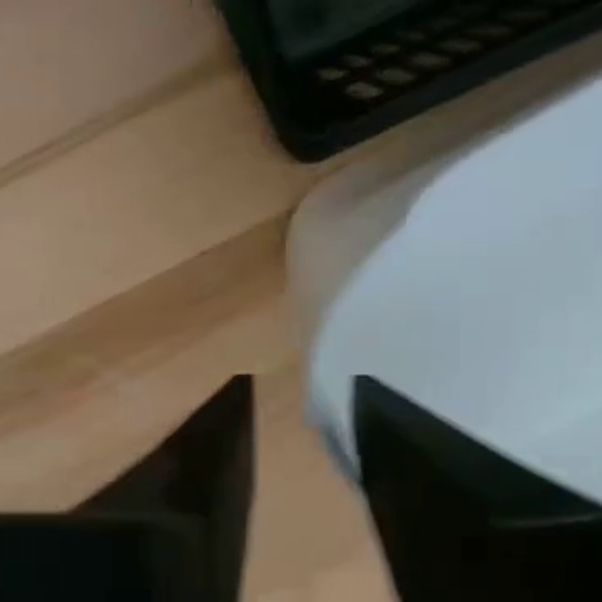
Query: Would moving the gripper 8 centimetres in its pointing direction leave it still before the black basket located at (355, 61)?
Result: No
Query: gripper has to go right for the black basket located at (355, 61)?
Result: Yes
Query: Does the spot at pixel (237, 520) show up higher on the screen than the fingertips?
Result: No
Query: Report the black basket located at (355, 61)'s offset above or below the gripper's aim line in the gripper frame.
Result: Up 6.7 centimetres
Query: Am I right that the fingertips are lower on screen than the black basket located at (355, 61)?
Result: Yes
